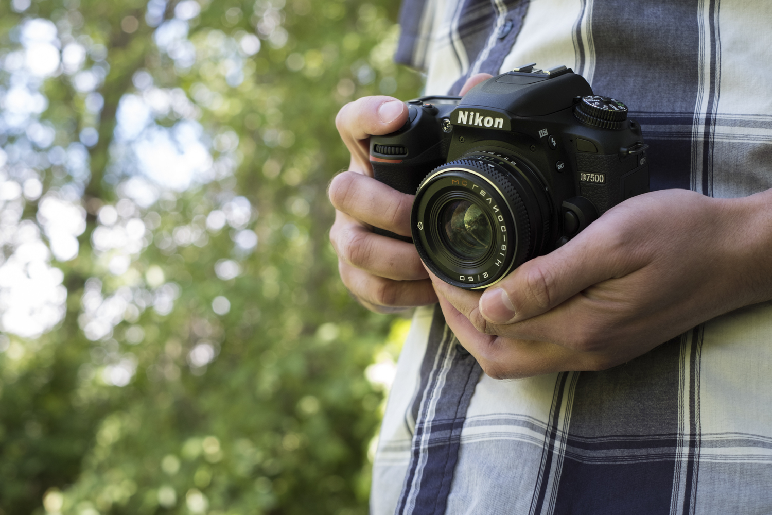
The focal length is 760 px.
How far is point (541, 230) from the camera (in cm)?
36.6
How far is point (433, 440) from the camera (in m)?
0.39
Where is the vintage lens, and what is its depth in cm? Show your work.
Location: (479, 219)
Opposite edges: (422, 258), (537, 175)
Apparent size = √((537 - 422)² + (258 - 175)²) = 142 px
Actual size ≈ 6.9 cm
Distance from the camera = focal length × actual size / apparent size = 760 × 6.9 / 142 = 36.9 cm
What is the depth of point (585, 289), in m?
0.34
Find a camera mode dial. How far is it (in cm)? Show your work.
Location: (600, 112)
Opposite edges: (574, 107), (626, 117)
Apparent size = √((626 - 574)² + (117 - 107)²) = 53 px
Actual size ≈ 2.5 cm
Distance from the camera = focal length × actual size / apparent size = 760 × 2.5 / 53 = 35.8 cm
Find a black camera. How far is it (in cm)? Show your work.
Location: (509, 170)
Opposite edges: (376, 230), (638, 128)
Apparent size = √((638 - 376)² + (230 - 128)²) = 281 px
Actual size ≈ 13.8 cm
Distance from the camera = focal length × actual size / apparent size = 760 × 13.8 / 281 = 37.3 cm
